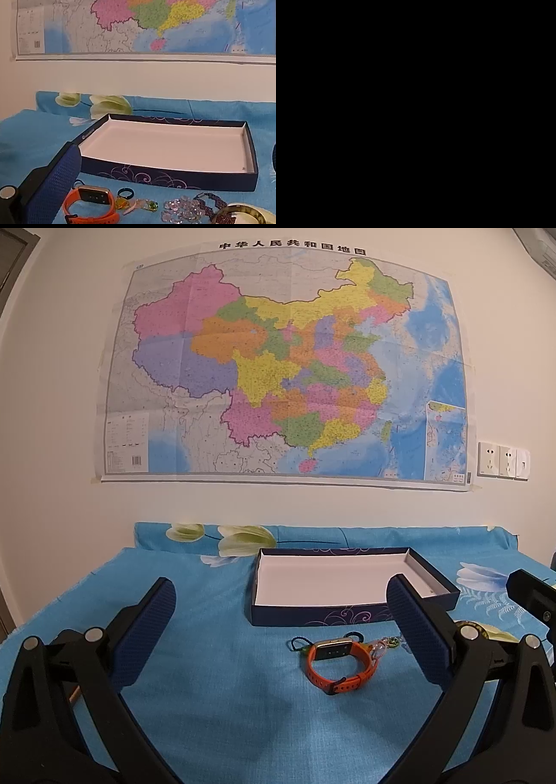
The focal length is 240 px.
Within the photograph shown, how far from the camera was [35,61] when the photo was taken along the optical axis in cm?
69.4

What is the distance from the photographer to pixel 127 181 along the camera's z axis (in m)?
0.341

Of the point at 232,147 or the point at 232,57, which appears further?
the point at 232,57

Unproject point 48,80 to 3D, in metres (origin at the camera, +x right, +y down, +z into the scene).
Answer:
(-0.280, -0.091, 0.693)

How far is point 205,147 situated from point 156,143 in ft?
0.304

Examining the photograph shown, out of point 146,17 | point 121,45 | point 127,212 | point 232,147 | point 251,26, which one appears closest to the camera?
point 127,212

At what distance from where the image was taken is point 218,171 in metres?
0.343

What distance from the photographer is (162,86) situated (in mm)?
572

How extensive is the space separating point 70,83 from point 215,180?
507 millimetres

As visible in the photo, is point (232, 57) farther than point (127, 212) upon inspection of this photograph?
Yes

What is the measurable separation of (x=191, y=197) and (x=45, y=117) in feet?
1.467

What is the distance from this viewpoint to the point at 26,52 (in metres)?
0.701

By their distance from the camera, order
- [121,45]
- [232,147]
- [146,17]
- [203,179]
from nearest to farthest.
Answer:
1. [203,179]
2. [232,147]
3. [146,17]
4. [121,45]

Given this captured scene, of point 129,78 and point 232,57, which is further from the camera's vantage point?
point 129,78

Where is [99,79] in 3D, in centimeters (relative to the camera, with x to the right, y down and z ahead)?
(-10.4, -8.6, 62.7)

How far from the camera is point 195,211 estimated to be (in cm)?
26.8

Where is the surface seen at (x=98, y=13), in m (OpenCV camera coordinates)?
(-0.109, -0.252, 0.571)

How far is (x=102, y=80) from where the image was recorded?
0.625 metres

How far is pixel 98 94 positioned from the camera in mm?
638

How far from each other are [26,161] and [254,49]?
52.4 centimetres

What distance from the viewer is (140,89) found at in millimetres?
594

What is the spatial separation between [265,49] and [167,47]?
0.755 feet

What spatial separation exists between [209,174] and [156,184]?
0.075 m
